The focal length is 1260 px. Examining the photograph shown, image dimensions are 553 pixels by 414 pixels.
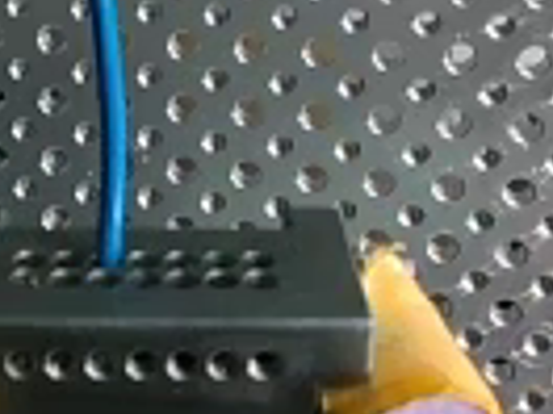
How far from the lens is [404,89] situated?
37.4 cm

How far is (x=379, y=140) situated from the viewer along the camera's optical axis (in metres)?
0.38

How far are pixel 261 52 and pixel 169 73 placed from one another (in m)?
0.03

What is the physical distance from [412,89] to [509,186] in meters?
0.04

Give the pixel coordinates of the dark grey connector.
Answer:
(140, 278)

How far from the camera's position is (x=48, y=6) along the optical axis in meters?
0.37

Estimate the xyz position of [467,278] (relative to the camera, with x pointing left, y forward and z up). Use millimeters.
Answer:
(-58, 400, -22)

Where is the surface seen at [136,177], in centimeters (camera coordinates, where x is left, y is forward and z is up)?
(4.4, 39.1, 0.9)

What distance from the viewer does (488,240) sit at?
391 mm

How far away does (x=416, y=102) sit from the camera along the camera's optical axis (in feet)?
1.23

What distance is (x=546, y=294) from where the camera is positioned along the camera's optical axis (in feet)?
1.31

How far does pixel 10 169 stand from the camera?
39.2 cm

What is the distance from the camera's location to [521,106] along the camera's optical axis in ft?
1.23
